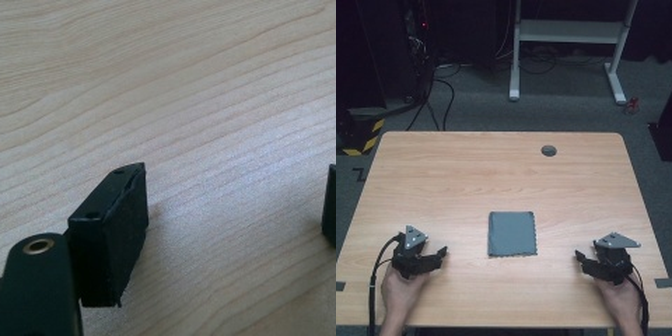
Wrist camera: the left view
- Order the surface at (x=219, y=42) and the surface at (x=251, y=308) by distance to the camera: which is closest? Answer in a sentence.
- Comparing how far the surface at (x=219, y=42) and the surface at (x=251, y=308) are from the camera, the nearer is the surface at (x=251, y=308).
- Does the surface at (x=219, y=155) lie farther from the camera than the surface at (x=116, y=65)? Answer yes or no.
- No.
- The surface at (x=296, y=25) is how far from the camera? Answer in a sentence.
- Along the camera's viewing axis, the surface at (x=296, y=25) is 15.6 centimetres out.
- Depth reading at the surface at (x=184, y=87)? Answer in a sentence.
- In camera coordinates, the surface at (x=184, y=87) has a depth of 14.0 centimetres.
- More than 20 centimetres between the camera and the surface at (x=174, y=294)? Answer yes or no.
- No.
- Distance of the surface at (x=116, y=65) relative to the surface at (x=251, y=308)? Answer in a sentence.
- The Euclidean distance from the surface at (x=251, y=308) to the surface at (x=116, y=65) measures 12.2 centimetres.
